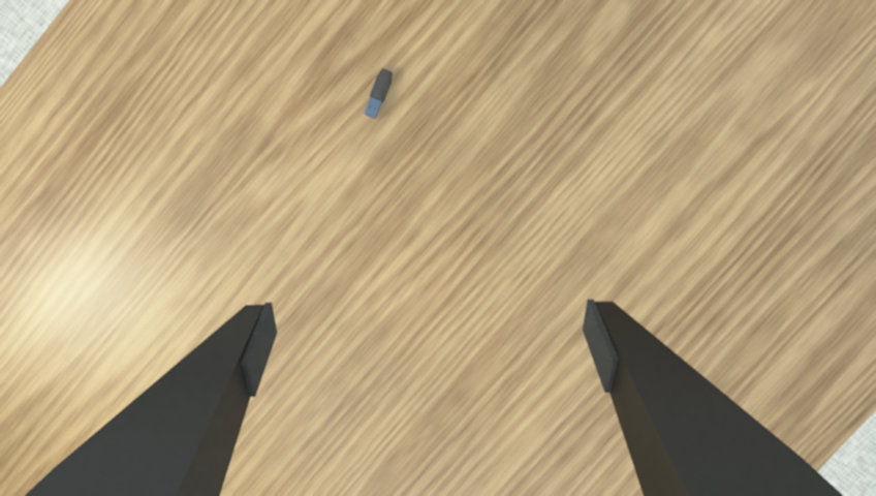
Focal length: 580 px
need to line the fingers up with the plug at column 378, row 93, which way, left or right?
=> It's left for the plug at column 378, row 93.
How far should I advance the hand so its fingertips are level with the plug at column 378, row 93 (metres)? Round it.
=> 0.27 metres more.
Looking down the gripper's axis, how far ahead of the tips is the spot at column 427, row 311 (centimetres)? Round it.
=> It's 22 centimetres.
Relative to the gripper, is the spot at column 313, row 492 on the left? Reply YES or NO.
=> YES
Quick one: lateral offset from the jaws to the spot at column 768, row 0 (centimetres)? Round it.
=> Around 23 centimetres right.
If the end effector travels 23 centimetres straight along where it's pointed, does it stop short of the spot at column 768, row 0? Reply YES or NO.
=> YES
